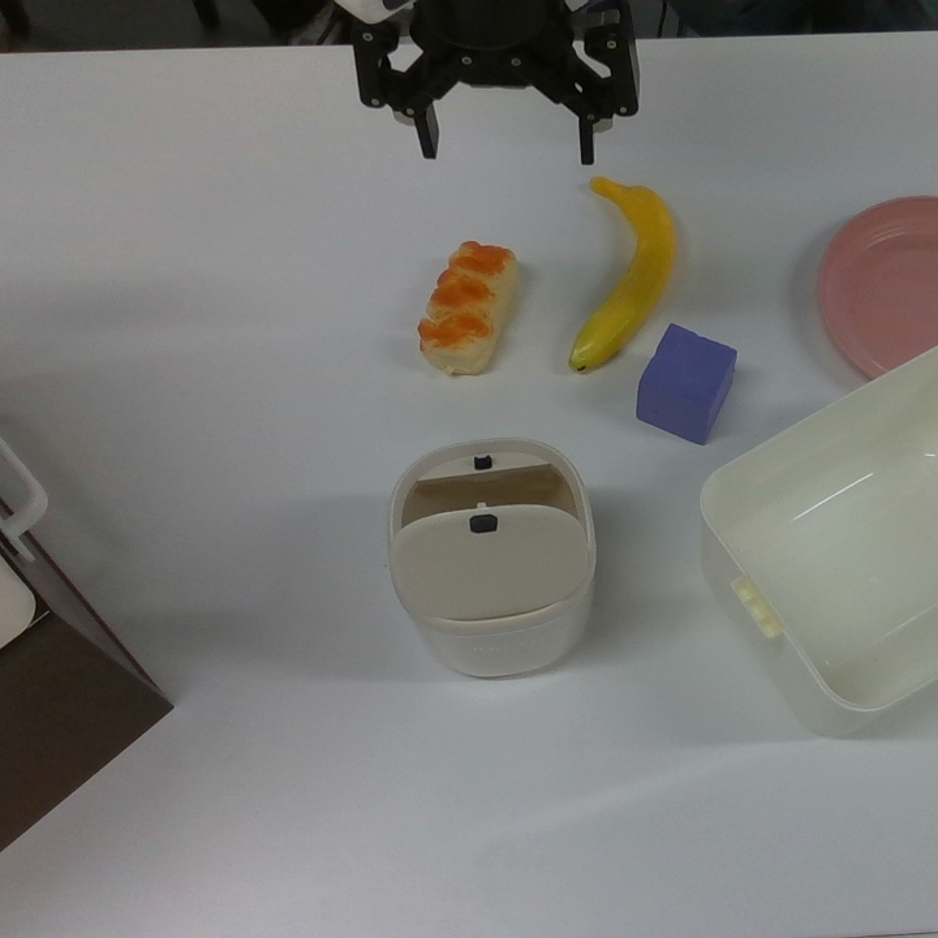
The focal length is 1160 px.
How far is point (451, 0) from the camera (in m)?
0.54
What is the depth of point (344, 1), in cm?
49.2
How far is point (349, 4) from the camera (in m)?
0.49
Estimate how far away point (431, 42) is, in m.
0.60
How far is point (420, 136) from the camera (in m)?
0.67
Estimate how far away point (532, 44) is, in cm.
59.7
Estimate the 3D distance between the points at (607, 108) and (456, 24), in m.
0.11
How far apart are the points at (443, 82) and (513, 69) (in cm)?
4.2
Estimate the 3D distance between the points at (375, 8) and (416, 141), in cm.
18.3
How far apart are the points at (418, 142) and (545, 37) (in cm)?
12.1
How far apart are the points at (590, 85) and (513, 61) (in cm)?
6.1
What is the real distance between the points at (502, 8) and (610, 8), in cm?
7.4
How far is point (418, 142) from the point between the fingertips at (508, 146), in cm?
5.2
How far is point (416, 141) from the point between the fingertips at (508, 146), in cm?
5.4
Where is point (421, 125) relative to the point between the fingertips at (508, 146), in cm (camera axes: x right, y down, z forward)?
-4.6, -0.4, -3.0
